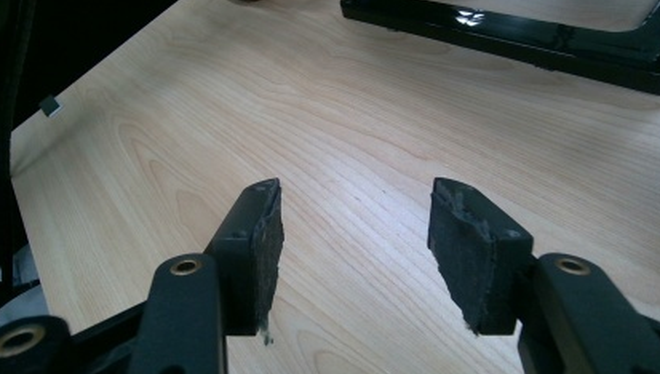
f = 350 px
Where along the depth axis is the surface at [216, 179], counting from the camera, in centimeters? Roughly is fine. 27 centimeters.
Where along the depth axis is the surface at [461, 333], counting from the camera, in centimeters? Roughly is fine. 17 centimeters.
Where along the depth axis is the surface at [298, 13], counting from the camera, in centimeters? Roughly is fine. 37 centimeters.
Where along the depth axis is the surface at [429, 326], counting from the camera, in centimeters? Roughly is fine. 17 centimeters.
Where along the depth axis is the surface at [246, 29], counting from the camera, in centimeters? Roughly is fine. 39 centimeters.
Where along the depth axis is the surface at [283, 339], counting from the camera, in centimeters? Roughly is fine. 19 centimeters.
